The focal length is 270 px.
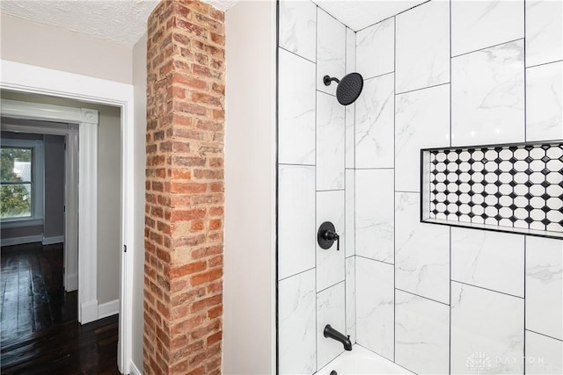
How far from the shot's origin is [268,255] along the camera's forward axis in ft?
4.09

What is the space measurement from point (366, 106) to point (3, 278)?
5249mm

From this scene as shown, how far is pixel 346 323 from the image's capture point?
1.61m

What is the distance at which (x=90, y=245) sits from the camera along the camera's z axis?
2.74 meters

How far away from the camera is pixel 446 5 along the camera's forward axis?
4.21ft

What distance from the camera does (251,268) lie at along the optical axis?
1.34 meters

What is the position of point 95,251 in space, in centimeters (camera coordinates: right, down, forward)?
(-191, 66, 277)

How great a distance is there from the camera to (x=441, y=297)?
4.28ft

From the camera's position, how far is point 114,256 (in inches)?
114

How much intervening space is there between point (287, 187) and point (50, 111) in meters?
2.51

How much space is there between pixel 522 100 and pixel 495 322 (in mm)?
934

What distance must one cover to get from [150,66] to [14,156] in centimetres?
652

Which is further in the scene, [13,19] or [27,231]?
[27,231]

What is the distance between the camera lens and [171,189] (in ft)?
4.44

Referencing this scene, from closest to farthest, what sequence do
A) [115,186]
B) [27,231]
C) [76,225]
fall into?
[115,186] < [76,225] < [27,231]

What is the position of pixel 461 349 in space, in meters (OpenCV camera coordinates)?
(0.83, 0.75, 1.25)

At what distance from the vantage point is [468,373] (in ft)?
4.00

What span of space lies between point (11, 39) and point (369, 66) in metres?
2.01

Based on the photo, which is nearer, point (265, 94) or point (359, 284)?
point (265, 94)

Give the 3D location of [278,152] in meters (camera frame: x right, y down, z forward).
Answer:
(-0.01, -0.16, 1.23)

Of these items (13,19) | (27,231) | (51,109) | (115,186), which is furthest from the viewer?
(27,231)

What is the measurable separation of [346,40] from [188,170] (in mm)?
1178

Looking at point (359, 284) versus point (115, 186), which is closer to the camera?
point (359, 284)
